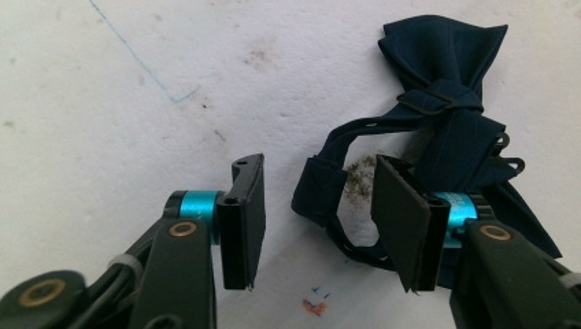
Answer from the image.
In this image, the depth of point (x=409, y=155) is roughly 13.0 cm.
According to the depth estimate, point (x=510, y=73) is 14.0 cm from the camera.
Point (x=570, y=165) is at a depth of 13.1 cm.
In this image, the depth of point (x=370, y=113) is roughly 13.5 cm.
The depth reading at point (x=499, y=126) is 10.0 cm.
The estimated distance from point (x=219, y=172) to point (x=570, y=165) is 15.4 cm.
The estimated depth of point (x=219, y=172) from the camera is 12.7 cm.
